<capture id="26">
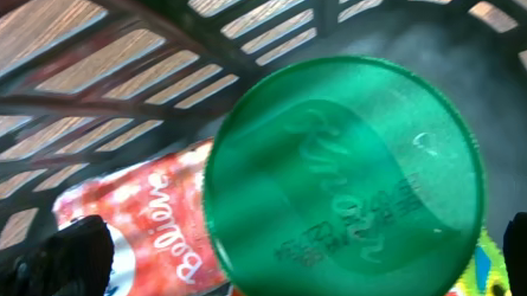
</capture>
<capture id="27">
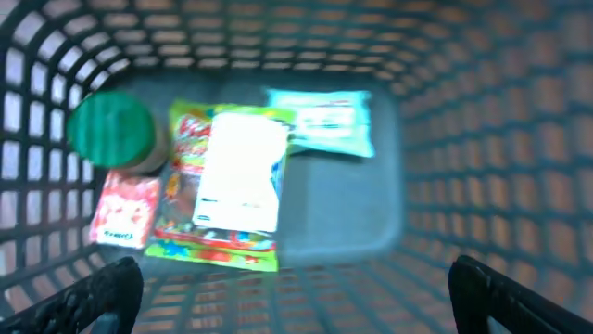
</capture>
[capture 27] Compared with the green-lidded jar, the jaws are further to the right in the image.
